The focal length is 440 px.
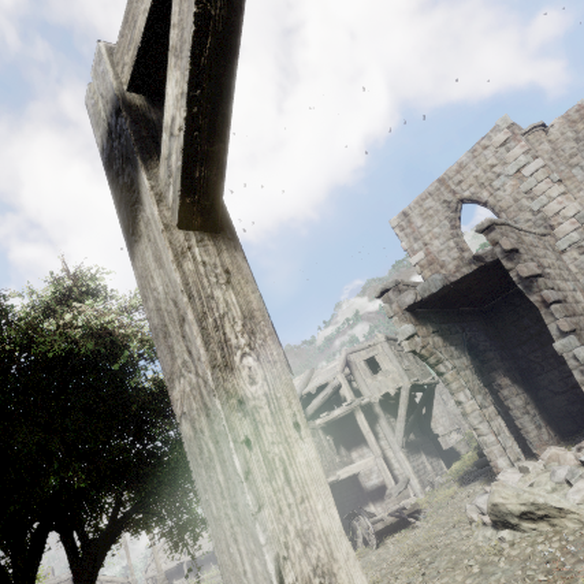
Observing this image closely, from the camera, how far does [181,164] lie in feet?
4.40

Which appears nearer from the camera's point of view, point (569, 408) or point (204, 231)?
point (204, 231)

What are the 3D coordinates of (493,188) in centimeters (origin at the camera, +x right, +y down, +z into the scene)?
(763, -389, 1731)

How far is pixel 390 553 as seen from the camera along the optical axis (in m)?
12.6

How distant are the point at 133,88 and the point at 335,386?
21364 millimetres

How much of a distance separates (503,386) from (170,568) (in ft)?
150

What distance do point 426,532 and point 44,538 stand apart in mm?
9616

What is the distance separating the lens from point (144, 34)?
1.51 m

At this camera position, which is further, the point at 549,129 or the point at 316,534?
the point at 549,129

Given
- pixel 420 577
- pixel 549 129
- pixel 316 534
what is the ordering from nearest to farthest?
pixel 316 534, pixel 420 577, pixel 549 129

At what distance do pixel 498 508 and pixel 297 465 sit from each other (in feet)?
30.9

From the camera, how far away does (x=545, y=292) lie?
459 inches

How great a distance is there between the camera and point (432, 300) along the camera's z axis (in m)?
13.4

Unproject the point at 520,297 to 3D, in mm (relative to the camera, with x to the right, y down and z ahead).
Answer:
(8369, 268, 16457)

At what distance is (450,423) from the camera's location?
48969 millimetres

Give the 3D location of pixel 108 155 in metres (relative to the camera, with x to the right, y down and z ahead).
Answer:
(-0.71, -0.52, 1.70)

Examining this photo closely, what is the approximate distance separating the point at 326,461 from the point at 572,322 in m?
13.4

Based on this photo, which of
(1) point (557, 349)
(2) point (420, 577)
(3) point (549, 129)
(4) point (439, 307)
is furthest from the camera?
(3) point (549, 129)

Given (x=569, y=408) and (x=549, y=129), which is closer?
(x=569, y=408)

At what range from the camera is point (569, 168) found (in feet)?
52.2

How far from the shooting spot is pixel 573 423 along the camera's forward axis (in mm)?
15087

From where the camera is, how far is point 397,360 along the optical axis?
23154mm

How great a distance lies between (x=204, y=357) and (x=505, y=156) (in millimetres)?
18468
